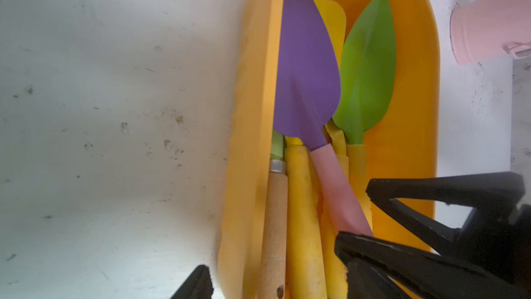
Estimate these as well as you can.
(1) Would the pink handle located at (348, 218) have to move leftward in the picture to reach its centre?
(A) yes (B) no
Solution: (A)
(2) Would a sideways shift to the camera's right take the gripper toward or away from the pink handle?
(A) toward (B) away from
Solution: (A)
